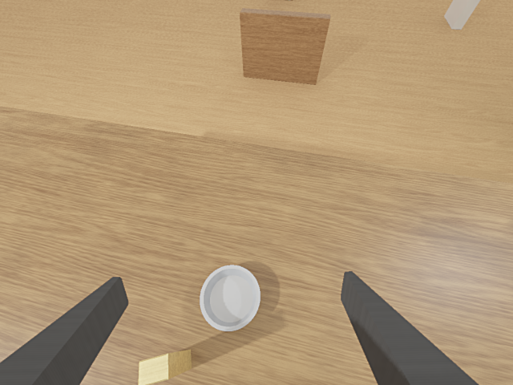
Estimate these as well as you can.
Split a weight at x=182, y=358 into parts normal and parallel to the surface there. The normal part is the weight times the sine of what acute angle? 0 degrees
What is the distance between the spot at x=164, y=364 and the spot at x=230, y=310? 83 mm
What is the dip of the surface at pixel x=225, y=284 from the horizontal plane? 0 degrees
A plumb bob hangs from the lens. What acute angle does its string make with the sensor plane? 57 degrees
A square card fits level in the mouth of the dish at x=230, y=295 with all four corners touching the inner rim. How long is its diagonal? 55 mm
